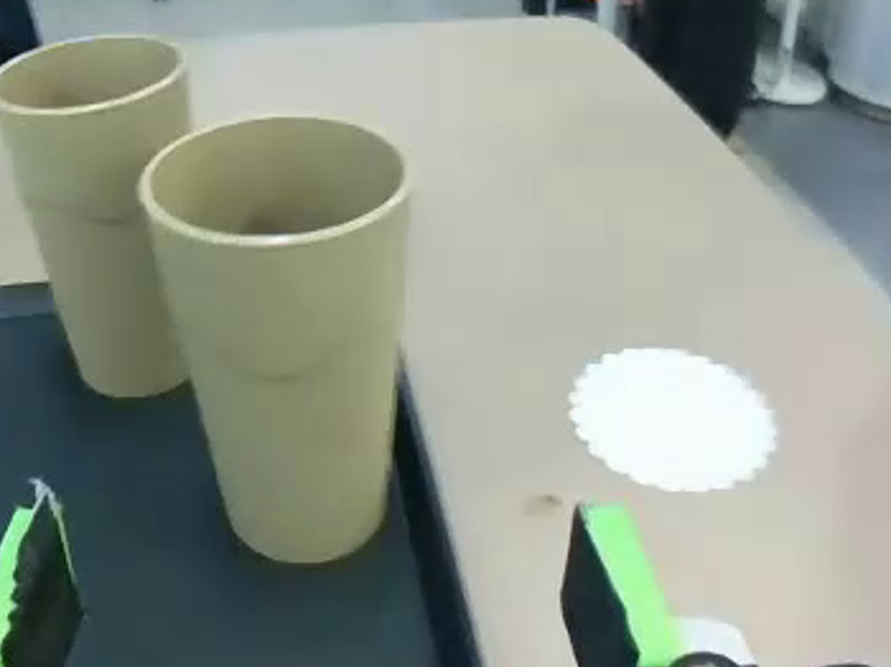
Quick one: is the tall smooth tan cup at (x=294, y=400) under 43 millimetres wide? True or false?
False
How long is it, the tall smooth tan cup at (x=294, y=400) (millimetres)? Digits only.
168
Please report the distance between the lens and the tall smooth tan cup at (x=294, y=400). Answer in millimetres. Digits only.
292
